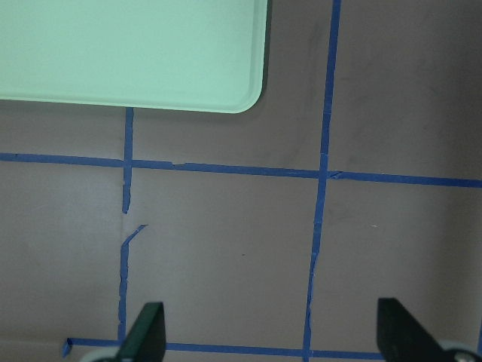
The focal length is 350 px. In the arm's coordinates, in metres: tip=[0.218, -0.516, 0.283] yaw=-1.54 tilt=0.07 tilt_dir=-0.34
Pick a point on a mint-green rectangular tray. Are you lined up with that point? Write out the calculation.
Mint-green rectangular tray: at (171, 54)
Where the gripper would land: (248, 220)
Error right in the image ~ -0.088 m
Error up in the image ~ 0.202 m
Image right, in the arm's axes = (cos(yaw), sin(yaw)) = (cos(-1.54), sin(-1.54)) = (0.031, -1.000)
Image up, in the arm's axes = (-sin(yaw), cos(yaw)) = (1.000, 0.031)
Move = error right * image right + error up * image up = -0.088 * (0.031, -1.000) + 0.202 * (1.000, 0.031) = (0.199, 0.094) m
Target = tip + move = (0.218, -0.516) + (0.199, 0.094) = (0.417, -0.422) m
Length of the move = sqrt(0.199**2 + 0.094**2) = 0.220 m
Lined up (within 0.02 m)? 0.220 >= 0.02, so no
